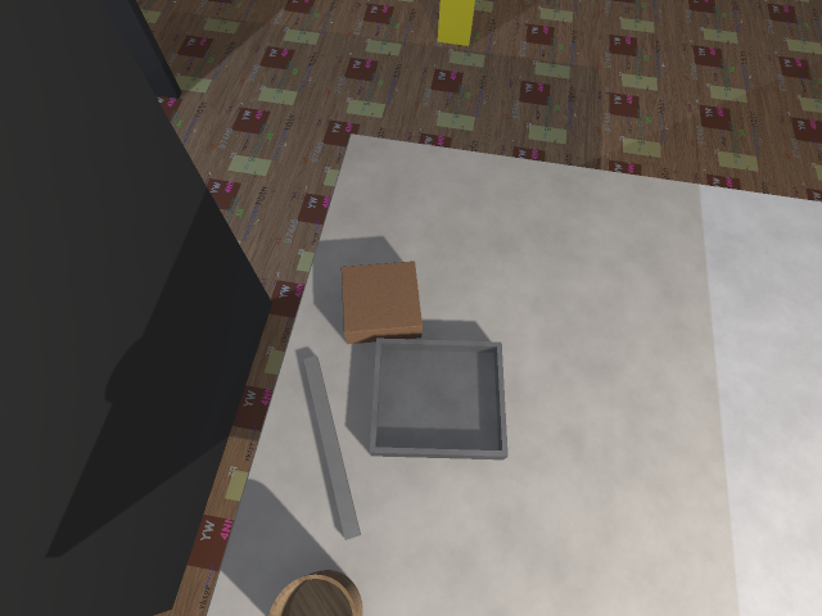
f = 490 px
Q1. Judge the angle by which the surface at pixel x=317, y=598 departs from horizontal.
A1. approximately 0°

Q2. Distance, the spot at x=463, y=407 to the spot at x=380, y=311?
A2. approximately 6 inches

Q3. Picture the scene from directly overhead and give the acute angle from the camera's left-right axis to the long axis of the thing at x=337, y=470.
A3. approximately 73°

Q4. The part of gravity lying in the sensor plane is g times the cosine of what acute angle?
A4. approximately 65°

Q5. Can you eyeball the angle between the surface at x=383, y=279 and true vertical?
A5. approximately 90°

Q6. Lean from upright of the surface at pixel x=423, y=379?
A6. approximately 90°

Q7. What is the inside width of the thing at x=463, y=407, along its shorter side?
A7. approximately 5 inches

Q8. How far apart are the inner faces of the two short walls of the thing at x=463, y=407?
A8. approximately 5 inches

